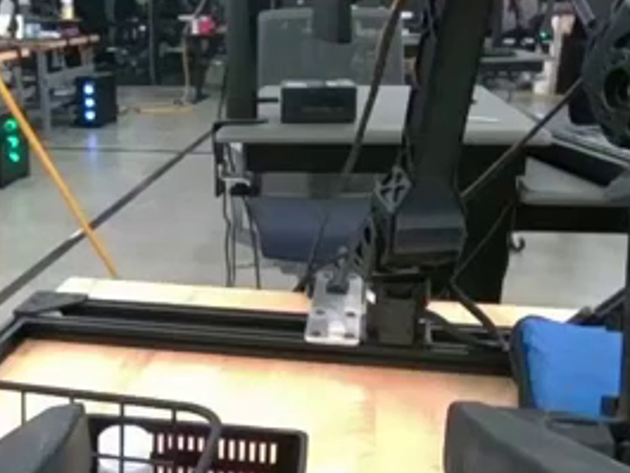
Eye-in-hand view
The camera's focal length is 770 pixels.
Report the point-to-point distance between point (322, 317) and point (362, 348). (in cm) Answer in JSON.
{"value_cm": 5.5}
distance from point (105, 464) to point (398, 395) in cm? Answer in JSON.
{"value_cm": 29.5}
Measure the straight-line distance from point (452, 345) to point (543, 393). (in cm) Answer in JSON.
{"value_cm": 18.1}
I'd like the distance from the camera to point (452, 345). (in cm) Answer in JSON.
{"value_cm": 74.8}
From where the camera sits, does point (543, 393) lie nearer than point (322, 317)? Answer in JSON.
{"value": true}
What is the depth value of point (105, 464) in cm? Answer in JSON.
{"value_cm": 45.6}
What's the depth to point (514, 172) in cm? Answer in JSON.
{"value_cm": 116.2}
